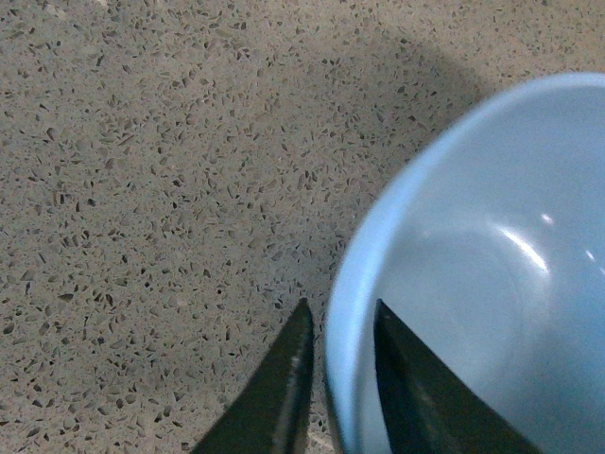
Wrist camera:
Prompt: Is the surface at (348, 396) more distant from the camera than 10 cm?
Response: no

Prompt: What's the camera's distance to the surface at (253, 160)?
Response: 12.5 cm

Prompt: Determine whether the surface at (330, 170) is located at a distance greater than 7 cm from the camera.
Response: yes

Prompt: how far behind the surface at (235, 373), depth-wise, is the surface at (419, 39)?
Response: 3.5 cm

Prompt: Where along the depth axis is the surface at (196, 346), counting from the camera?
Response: 11.3 cm

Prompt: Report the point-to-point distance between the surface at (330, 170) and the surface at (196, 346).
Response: 7.2 cm

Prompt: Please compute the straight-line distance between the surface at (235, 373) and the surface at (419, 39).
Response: 14.2 cm

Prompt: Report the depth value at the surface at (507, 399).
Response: 12.8 cm

